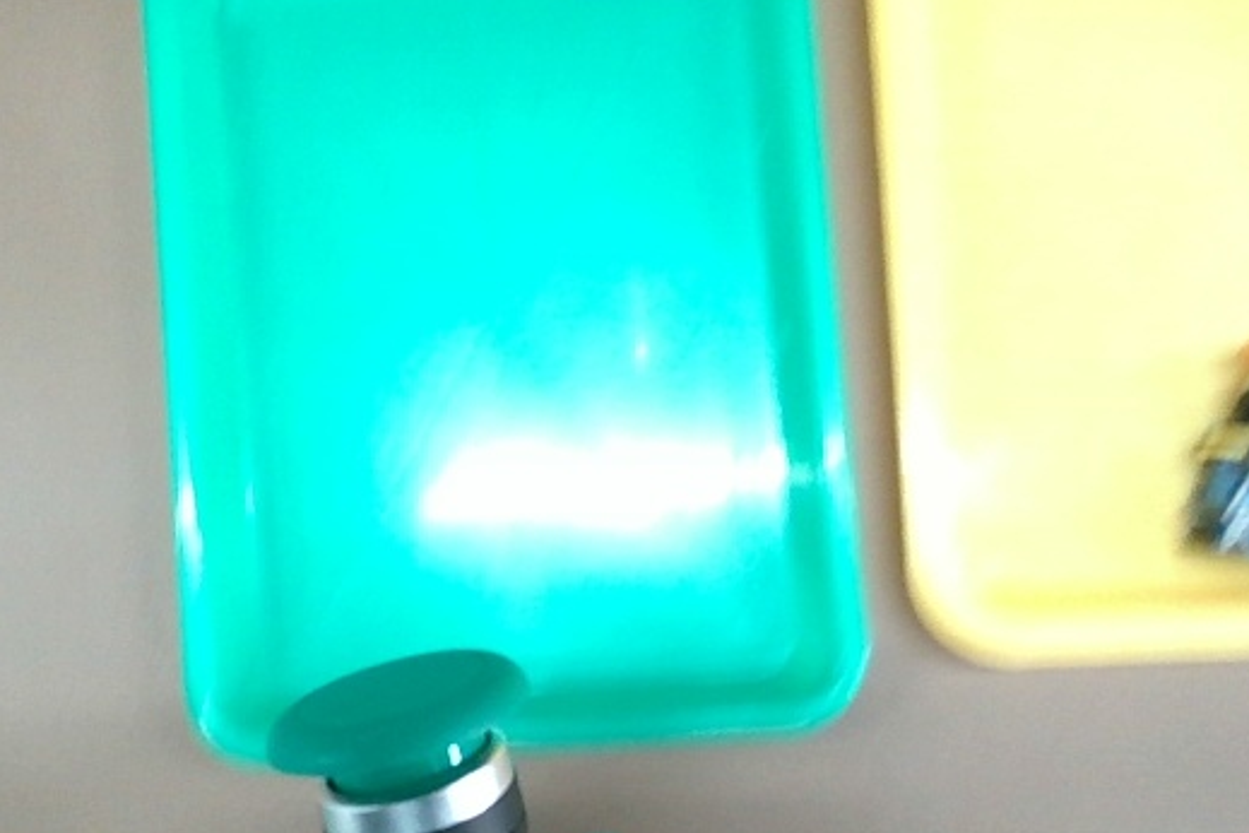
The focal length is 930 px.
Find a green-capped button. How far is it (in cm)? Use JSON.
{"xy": [395, 709], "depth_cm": 14.2}
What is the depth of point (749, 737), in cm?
35.2
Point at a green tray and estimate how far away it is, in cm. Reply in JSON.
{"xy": [487, 287], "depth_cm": 36.5}
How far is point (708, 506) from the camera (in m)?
0.353
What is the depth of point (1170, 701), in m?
0.339
